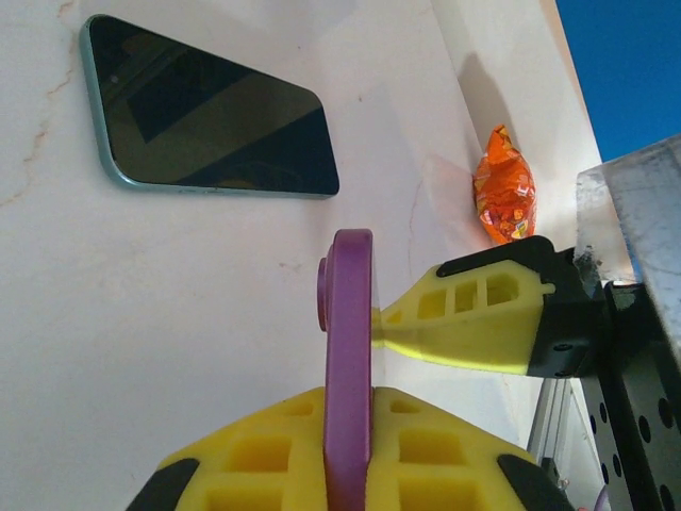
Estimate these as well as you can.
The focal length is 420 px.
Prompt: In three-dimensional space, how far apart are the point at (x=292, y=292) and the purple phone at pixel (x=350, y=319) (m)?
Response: Taking depth into account, the point at (x=292, y=292) and the purple phone at pixel (x=350, y=319) are 0.158 m apart.

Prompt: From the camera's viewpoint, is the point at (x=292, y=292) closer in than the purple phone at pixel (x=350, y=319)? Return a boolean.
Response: False

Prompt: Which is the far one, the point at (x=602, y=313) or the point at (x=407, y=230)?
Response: Out of the point at (x=602, y=313) and the point at (x=407, y=230), the one further from the camera is the point at (x=407, y=230).

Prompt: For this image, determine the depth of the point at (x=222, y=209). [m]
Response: Seen from the camera, the point at (x=222, y=209) lies at a depth of 0.202 m.

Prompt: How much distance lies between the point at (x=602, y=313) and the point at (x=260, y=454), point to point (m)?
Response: The actual distance between the point at (x=602, y=313) and the point at (x=260, y=454) is close to 0.111 m.

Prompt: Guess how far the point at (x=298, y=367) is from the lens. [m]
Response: From the viewpoint of this photo, the point at (x=298, y=367) is 0.219 m away.

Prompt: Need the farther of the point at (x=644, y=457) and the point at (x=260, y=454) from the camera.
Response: Out of the point at (x=644, y=457) and the point at (x=260, y=454), the one further from the camera is the point at (x=644, y=457).

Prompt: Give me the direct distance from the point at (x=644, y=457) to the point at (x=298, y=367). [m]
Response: The distance from the point at (x=644, y=457) to the point at (x=298, y=367) is 0.148 m.

